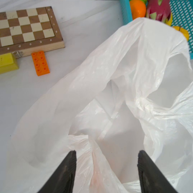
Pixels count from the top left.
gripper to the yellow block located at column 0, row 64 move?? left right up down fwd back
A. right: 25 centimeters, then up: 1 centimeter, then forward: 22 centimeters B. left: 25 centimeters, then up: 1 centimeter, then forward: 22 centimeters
B. left: 25 centimeters, then up: 1 centimeter, then forward: 22 centimeters
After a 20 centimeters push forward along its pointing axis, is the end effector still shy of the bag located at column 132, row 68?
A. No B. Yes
A. No
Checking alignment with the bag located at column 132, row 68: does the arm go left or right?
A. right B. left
A. right
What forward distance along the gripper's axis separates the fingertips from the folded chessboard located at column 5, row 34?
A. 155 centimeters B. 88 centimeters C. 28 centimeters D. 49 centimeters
C. 28 centimeters
